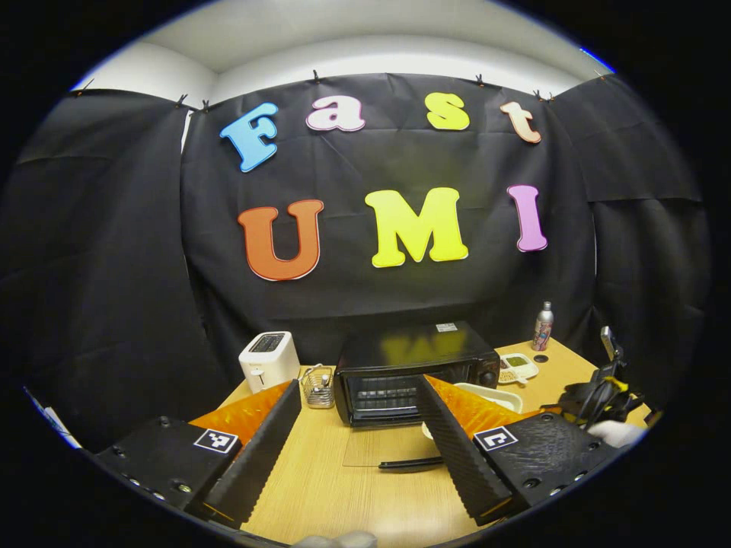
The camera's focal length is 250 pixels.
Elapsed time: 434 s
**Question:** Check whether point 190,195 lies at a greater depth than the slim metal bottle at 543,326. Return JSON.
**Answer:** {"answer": true}

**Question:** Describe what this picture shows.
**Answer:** A fisheye view shows two gripper fingers over a wooden table with a toaster, a black oven and other items, in front of a black curtain with colorful letters spelling "Fast UMI".

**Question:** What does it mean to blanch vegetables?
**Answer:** Boil them briefly, then chill in ice water

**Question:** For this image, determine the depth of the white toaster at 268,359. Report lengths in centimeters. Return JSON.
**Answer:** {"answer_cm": 53.4}

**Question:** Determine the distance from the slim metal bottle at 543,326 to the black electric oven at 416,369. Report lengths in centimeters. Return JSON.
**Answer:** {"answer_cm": 52.3}

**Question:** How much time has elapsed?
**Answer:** 434 seconds

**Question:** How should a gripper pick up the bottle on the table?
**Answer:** Grasp it gently around the middle of its body and keep it upright while lifting.

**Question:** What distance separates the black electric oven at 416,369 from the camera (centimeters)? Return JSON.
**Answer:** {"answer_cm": 40.8}

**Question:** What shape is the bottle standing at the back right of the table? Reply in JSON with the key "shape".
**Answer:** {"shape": "cylindrical"}

